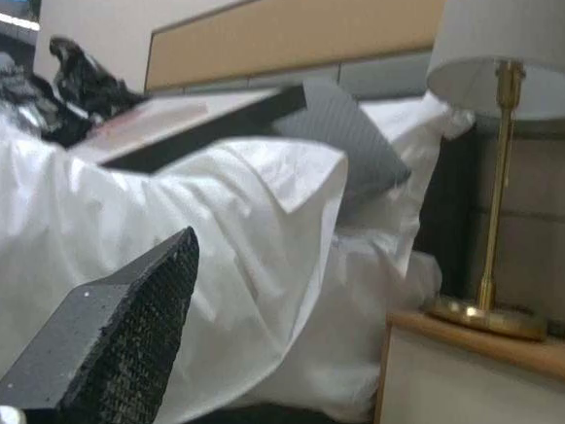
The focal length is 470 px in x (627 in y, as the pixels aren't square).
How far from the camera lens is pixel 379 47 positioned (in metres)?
1.272

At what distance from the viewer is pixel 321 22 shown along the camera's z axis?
1460 mm

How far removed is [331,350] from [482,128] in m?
0.562

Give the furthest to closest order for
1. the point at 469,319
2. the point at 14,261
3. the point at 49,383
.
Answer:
the point at 469,319 > the point at 14,261 > the point at 49,383

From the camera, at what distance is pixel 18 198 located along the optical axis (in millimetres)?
487

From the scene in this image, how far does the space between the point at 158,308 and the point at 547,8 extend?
32.28 inches

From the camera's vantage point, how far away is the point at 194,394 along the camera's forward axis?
0.566 m

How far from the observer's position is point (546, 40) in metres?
0.721

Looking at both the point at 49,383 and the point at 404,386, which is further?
the point at 404,386

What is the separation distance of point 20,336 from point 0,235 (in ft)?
0.234

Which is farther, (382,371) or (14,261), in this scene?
(382,371)

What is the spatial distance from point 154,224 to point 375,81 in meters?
0.861

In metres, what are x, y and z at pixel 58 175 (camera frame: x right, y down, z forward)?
(-0.228, -0.028, 0.529)

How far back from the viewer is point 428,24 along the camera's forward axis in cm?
115.5

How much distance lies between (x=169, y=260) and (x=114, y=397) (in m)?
0.027

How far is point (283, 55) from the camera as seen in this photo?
62.79 inches

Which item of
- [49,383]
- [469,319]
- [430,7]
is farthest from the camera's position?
[430,7]

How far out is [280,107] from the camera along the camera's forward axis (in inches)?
31.42

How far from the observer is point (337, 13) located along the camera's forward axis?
1.404 meters

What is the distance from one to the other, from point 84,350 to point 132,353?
0.037 feet

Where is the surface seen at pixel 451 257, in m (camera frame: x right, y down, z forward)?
(0.386, 0.078, 1.038)

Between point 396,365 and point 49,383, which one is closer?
point 49,383

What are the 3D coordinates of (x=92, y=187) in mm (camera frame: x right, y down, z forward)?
(-203, -20, 549)
